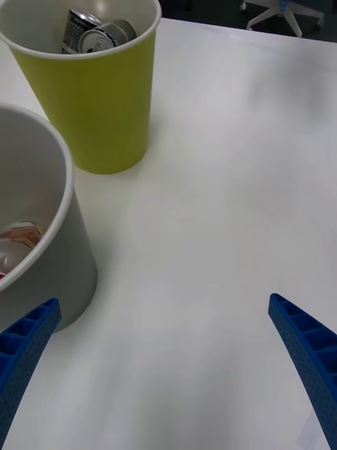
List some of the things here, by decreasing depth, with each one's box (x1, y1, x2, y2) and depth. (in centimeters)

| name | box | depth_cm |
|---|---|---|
| black can | [62, 8, 103, 54] | 40.0 |
| black can | [79, 19, 137, 53] | 37.7 |

